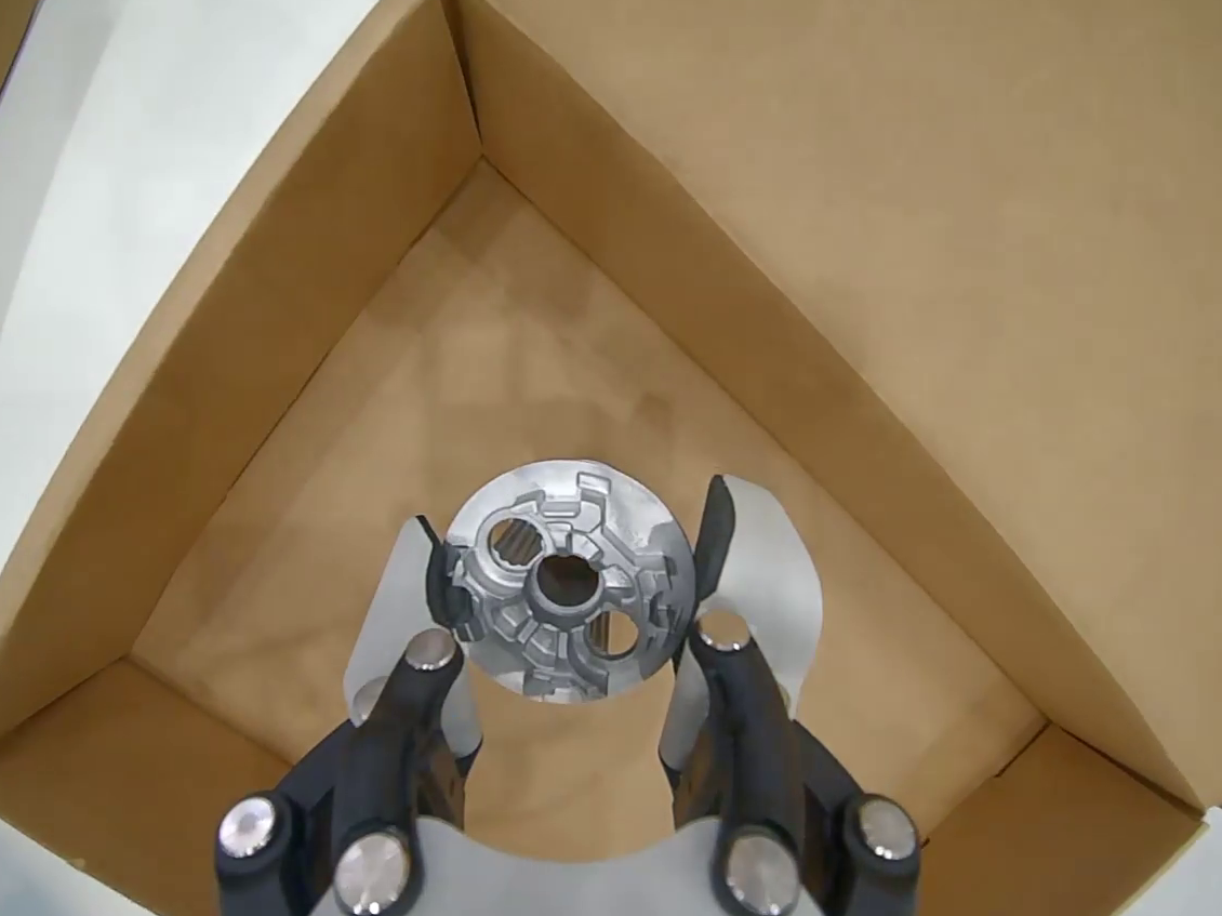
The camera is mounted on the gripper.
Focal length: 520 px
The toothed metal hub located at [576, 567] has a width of 47 millimeters.
